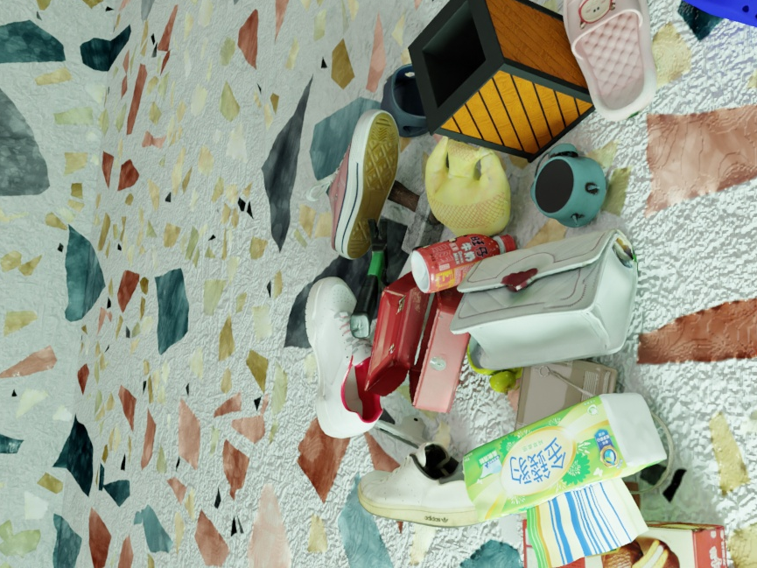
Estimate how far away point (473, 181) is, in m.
1.071
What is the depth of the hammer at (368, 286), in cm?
113.0
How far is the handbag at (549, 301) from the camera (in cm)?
92.8
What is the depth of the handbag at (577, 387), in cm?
91.7
